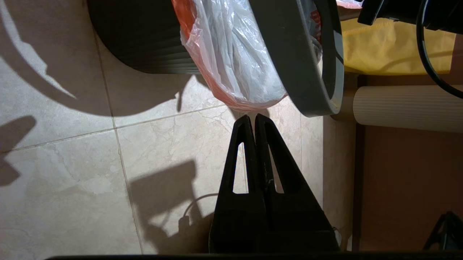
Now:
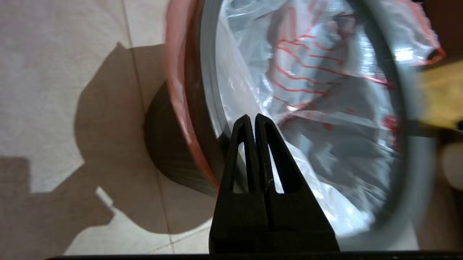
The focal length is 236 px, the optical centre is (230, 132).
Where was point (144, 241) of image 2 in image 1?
[86, 121]
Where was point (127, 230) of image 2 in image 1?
[68, 107]
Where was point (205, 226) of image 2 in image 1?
[149, 118]
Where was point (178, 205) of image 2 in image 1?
[122, 94]
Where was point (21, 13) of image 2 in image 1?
out of view
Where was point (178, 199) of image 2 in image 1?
[122, 88]
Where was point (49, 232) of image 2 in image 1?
out of view
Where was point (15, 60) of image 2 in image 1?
out of view
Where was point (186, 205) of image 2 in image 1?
[131, 95]
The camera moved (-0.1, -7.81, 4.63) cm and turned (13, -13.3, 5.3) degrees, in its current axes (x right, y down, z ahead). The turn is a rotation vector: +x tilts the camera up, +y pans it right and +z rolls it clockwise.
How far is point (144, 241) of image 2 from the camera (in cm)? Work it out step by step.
Same point in image 1: (86, 121)
Lens distortion: small
Corrected for the turn = (86, 121) rotated by (-13, 13.3, -5.3) degrees = (153, 183)
Disparity in y = 183 - 241 = -58 px
Pixels from centre = 183 - 132 = 51 px
Depth = (focal length * move down - pixels from centre * move ahead) / disparity = (236 * (-7.81) - 51 * 4.63) / (-58) = (-1843.16 - 236.13) / (-58) = -2079.29 / (-58) = 35.8 cm
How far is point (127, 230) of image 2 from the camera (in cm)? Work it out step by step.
Same point in image 1: (68, 107)
Lens distortion: small
Corrected for the turn = (68, 107) rotated by (-13, 13.3, -5.3) degrees = (139, 172)
Disparity in y = 172 - 230 = -58 px
Pixels from centre = 172 - 132 = 40 px
Depth = (focal length * move down - pixels from centre * move ahead) / disparity = (236 * (-7.81) - 40 * 4.63) / (-58) = (-1843.16 - 185.2) / (-58) = -2028.36 / (-58) = 35.0 cm
